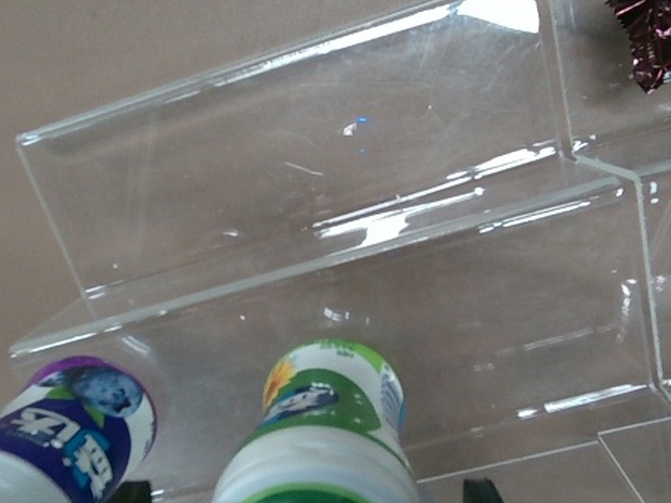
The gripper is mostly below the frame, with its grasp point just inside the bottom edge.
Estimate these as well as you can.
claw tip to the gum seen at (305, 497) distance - 0.025 m.
